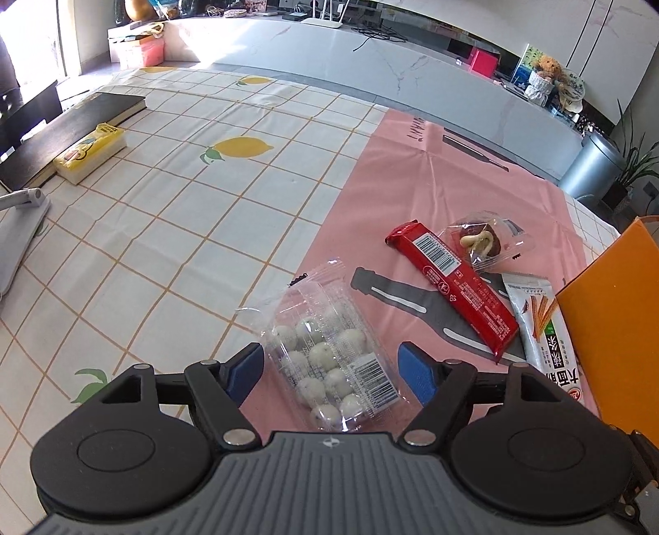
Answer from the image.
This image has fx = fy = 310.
Between point (415, 325) and point (247, 160), the one more in the foreground is point (415, 325).
Weighing point (519, 93) against point (226, 321) for camera distance, the nearer is point (226, 321).
Of point (541, 317) and point (421, 516), the camera is farther from point (541, 317).
